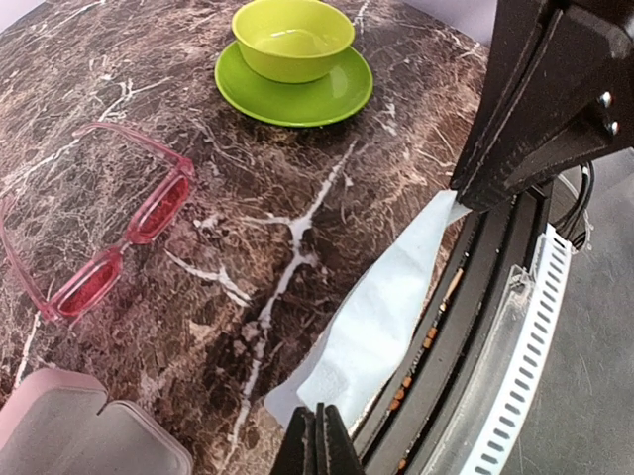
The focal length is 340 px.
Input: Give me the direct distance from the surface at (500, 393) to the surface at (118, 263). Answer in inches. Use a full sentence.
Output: The actual distance between the surface at (500, 393) and the surface at (118, 263) is close to 11.9 in.
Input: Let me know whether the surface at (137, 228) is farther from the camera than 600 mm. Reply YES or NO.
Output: NO
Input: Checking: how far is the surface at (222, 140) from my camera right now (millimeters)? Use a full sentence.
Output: Looking through the camera, the surface at (222, 140) is about 274 mm away.
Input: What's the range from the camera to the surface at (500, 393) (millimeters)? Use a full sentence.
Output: The surface at (500, 393) lies at roughly 217 mm from the camera.
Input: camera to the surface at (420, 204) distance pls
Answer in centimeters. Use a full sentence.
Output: The camera sees the surface at (420, 204) at a depth of 27.4 cm.
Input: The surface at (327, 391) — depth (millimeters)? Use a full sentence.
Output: Measured from the camera, the surface at (327, 391) is 101 mm away.
